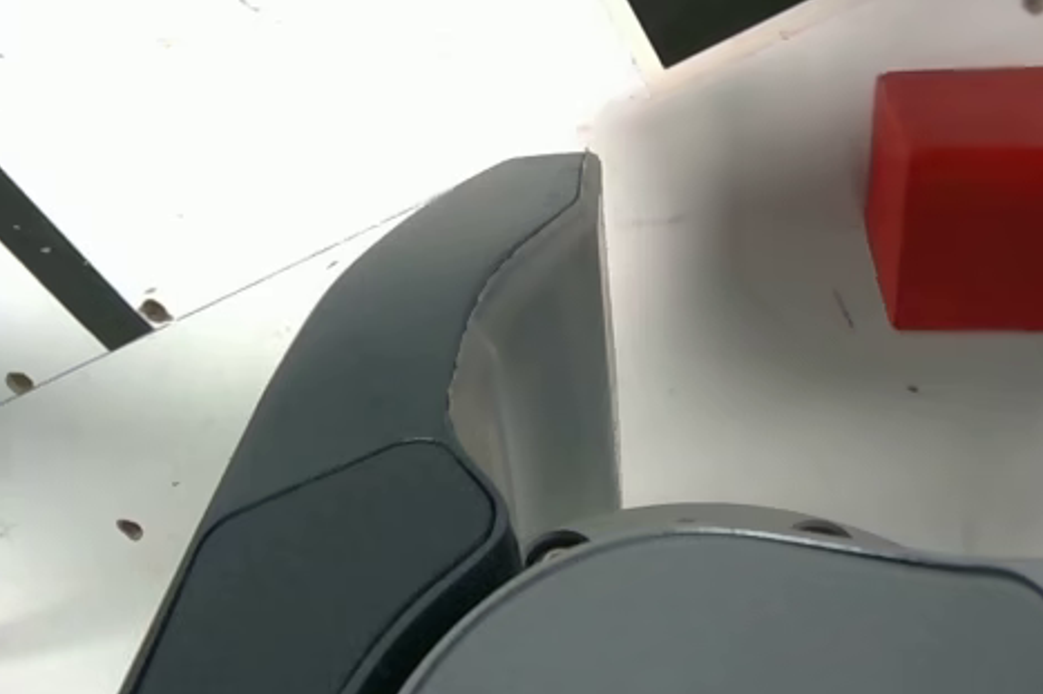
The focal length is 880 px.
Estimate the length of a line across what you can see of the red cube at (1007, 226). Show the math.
Real span ~ 5.3 cm
Endpoints: (1007, 70), (1007, 329)
Apparent span = 329 - 70 = 259 px
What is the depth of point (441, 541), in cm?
6.6
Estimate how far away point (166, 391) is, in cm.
26.6
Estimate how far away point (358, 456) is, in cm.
7.4
